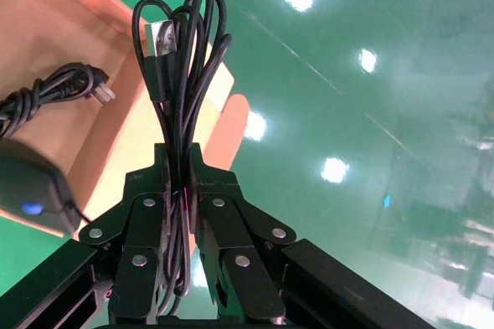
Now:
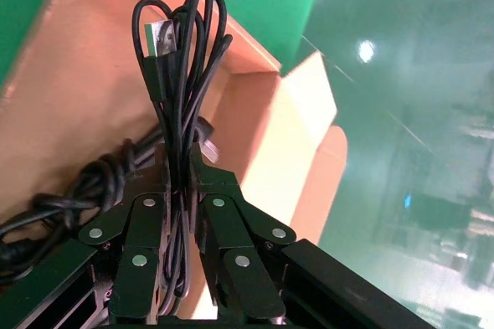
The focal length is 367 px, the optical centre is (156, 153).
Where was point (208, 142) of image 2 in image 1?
[108, 89]
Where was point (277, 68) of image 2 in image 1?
hidden
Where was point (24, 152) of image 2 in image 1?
out of view
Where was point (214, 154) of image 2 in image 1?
[110, 98]
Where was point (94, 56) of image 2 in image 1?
[16, 20]
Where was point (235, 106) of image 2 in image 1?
[129, 65]
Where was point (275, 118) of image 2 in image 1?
hidden
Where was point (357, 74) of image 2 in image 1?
[273, 61]
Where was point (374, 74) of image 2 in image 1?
[292, 63]
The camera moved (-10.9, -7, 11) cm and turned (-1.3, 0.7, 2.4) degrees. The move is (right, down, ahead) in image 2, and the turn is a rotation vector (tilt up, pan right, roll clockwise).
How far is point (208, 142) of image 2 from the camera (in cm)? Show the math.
In image 1: (108, 89)
Lens distortion: small
With the camera's turn undone = (108, 89) rotated by (1.3, -0.7, -2.4) degrees = (100, 82)
Shift in x = 100 - 208 = -108 px
Pixels from centre = 100 - 156 = -56 px
Depth = (focal length × move right - pixels from centre × move ahead) / shift = (367 × (-10.9) - (-56) × 11) / (-108) = (-4000.3 - (-616)) / (-108) = -3384.3 / (-108) = 31.3 cm
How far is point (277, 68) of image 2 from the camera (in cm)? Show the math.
In image 1: hidden, so can't triangulate
Depth by eye ≈ 30.1 cm
